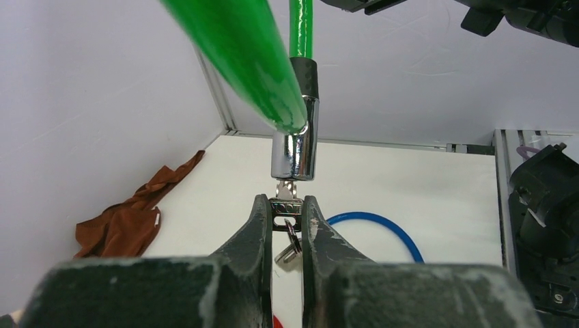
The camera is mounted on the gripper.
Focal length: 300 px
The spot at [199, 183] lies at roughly 28.2 inches from the camera.
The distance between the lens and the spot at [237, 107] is 35.9 inches.
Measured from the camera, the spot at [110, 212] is 24.9 inches away.
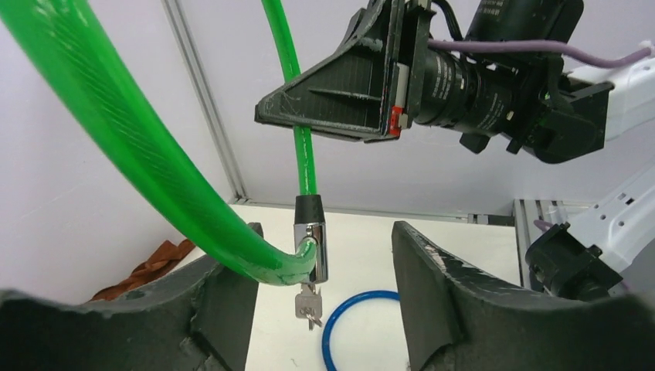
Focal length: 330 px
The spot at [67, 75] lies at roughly 2.0 inches from the camera.
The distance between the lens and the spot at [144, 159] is 2.4 inches.
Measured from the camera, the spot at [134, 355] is 2.2 inches away.
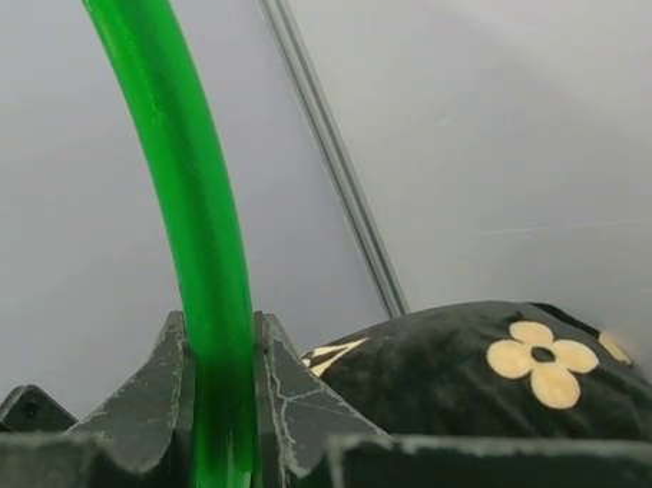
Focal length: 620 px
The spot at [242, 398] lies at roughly 4.5 inches from the camera.
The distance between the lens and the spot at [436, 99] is 32.7 inches.
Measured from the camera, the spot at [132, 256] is 33.5 inches away.
